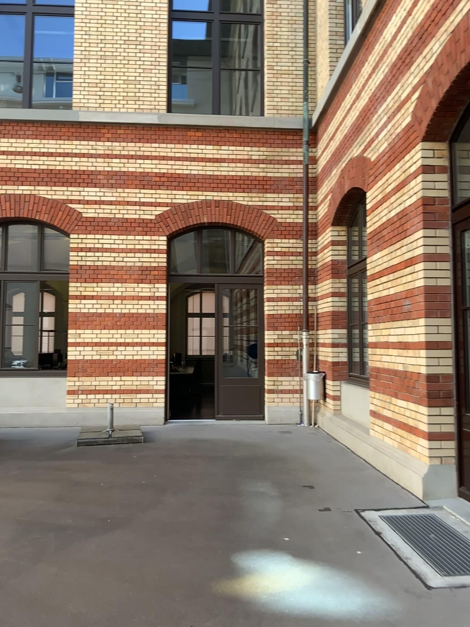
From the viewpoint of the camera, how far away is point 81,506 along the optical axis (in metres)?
4.29

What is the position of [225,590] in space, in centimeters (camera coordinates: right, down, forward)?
(-6, 154, 289)

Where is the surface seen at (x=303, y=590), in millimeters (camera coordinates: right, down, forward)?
(371, 1530, 2869)

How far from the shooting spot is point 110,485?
16.1ft

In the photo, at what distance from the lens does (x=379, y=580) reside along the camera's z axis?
2969 millimetres

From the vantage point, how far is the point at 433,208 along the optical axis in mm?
4656

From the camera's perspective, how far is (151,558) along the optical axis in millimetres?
3324

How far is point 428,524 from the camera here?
3.86 metres

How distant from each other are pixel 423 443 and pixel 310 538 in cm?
169

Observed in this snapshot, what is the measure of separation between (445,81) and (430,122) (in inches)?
17.5

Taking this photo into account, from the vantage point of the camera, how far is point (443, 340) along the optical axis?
451cm

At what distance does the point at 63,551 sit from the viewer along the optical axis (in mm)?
3441

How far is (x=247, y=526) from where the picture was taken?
12.6ft

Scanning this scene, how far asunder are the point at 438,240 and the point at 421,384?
131 centimetres

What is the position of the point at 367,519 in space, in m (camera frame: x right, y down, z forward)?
(0.99, 1.57, 3.95)
